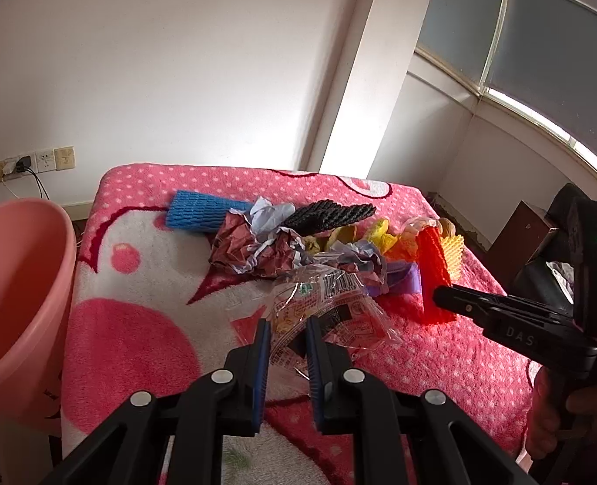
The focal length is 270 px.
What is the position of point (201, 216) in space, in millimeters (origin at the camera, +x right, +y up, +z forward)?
(-95, 26, 250)

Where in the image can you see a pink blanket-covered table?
(134, 275)

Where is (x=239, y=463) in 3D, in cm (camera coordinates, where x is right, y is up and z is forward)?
(-3.2, -12.3, 10.9)

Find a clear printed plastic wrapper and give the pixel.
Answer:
[321, 309]

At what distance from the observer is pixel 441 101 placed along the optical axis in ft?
4.355

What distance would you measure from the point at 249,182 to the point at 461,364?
32.5 cm

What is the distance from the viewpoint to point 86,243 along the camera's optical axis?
179mm

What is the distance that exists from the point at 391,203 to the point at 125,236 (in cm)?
37.8

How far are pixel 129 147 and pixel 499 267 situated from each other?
5.036 feet

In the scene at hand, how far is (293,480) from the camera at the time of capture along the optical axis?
4.21 inches

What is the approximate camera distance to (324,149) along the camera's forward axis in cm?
104.8

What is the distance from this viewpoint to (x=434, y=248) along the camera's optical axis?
0.681 ft

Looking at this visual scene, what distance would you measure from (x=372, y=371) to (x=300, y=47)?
1.031 m

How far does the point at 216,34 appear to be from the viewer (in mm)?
661

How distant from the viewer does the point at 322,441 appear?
0.431ft

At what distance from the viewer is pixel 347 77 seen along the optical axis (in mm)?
860

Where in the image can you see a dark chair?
(547, 249)

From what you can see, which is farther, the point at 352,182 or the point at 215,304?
the point at 352,182

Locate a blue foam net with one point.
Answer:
(199, 214)

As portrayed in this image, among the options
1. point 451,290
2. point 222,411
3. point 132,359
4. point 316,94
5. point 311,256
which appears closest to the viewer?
point 222,411

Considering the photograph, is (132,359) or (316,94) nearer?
(132,359)
